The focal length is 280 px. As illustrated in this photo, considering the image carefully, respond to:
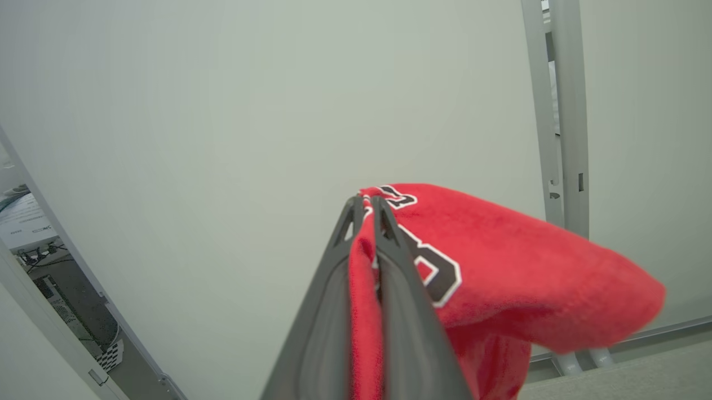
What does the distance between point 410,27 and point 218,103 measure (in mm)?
332

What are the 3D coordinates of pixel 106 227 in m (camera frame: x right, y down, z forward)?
(-0.515, 0.057, 0.555)

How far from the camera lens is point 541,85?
0.41m

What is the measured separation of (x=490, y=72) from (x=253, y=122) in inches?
15.33

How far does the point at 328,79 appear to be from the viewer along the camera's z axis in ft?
1.42

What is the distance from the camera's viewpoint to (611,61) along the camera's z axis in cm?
39.2

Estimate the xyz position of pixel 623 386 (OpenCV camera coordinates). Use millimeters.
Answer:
(321, 226, 313)

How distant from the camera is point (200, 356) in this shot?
674mm

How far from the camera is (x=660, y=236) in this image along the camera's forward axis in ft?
1.58

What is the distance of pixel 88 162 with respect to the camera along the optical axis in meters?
0.51

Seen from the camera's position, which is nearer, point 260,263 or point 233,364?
point 260,263

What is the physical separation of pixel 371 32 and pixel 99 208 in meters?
0.62

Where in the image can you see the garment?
[521, 279]

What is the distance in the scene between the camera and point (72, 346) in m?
0.41

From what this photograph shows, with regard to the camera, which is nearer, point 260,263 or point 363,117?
point 363,117

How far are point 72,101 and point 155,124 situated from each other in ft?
0.53

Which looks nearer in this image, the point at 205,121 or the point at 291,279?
the point at 205,121

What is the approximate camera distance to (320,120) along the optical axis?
456 mm
